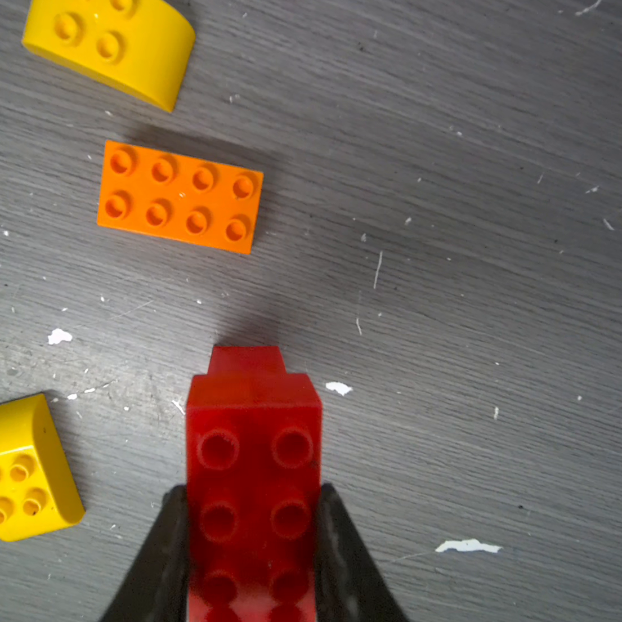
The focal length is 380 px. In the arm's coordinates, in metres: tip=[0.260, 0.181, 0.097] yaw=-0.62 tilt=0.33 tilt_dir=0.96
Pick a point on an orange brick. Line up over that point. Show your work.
Orange brick: pixel (180, 197)
Where the gripper would land: (258, 503)
Offset right in the picture ~ -0.032 m
Offset up in the picture ~ 0.076 m
Picture right, in the arm's axes = (cos(yaw), sin(yaw)) = (cos(-0.62), sin(-0.62)) = (0.814, -0.581)
Picture up, in the arm's axes = (-sin(yaw), cos(yaw)) = (0.581, 0.814)
Move = offset right * picture right + offset up * picture up = -0.032 * (0.814, -0.581) + 0.076 * (0.581, 0.814) = (0.018, 0.080) m
Target = tip + move = (0.260, 0.181) + (0.018, 0.080) = (0.278, 0.261) m
Length of the move = sqrt(0.018**2 + 0.080**2) = 0.082 m
Lined up to begin with (within 0.02 m)? 0.082 >= 0.02, so no
